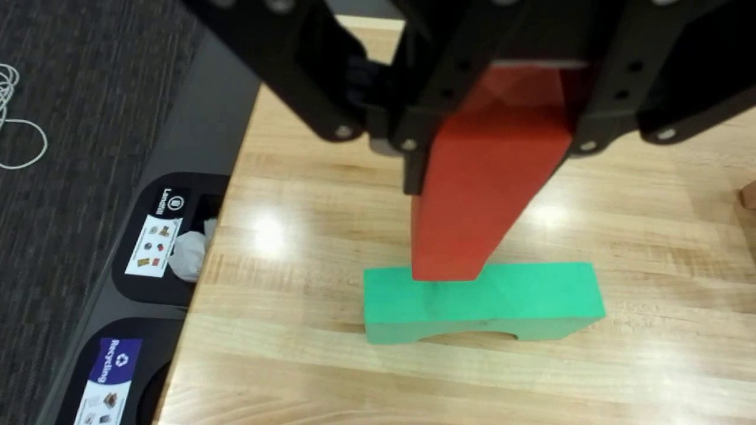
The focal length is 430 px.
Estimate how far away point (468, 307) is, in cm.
23.8
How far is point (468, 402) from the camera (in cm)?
27.0
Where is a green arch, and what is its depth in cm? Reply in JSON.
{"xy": [508, 293], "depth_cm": 24.2}
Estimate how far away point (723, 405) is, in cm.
27.0
